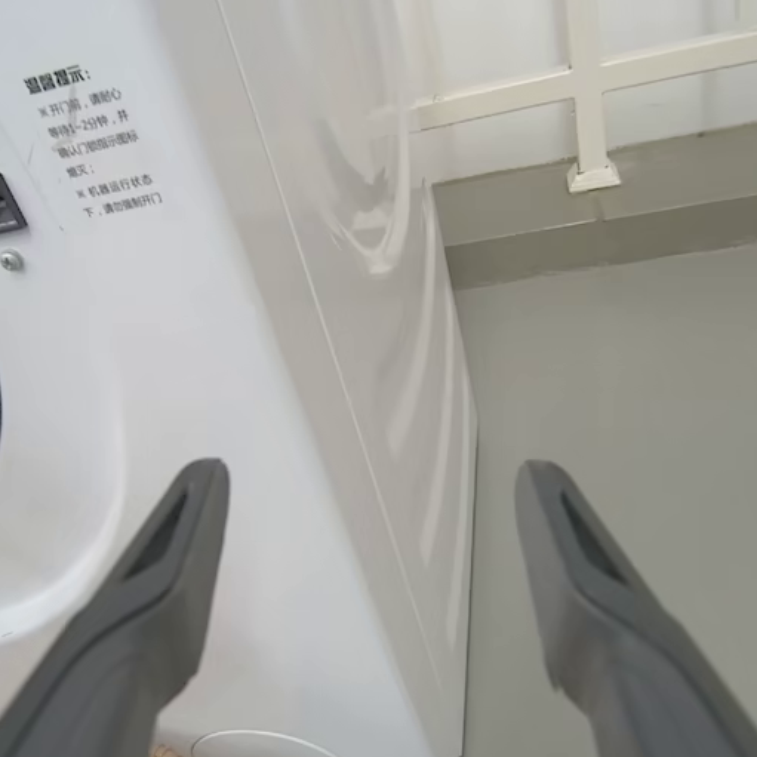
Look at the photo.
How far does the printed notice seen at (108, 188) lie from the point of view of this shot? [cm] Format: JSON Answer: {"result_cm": 23.7}
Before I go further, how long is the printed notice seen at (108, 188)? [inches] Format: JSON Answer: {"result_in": 1.8}
